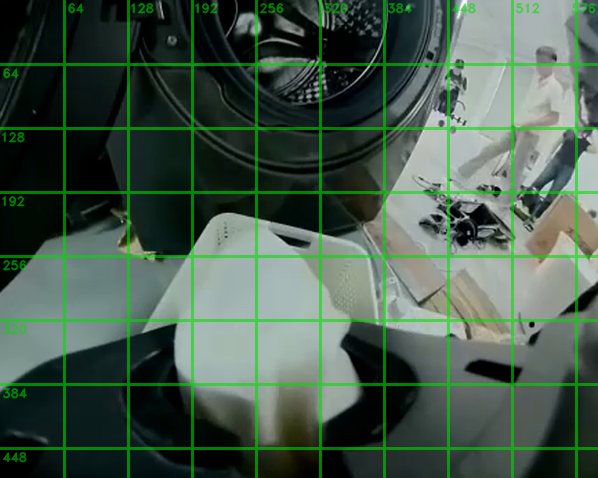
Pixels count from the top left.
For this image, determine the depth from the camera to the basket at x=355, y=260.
It's roughly 331 millimetres from the lens.

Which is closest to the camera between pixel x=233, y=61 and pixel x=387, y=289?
That's pixel x=233, y=61.

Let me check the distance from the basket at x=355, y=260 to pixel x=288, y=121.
They're about 233 millimetres apart.

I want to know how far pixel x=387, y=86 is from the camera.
Its depth is about 306 millimetres.

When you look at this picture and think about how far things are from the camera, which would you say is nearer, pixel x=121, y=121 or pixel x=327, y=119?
Pixel x=121, y=121 is in front.

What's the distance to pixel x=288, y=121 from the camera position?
The camera is 265 millimetres from pixel x=288, y=121.

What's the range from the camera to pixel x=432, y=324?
Roughly 424 millimetres.

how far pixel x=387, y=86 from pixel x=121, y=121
Roughly 419 millimetres.

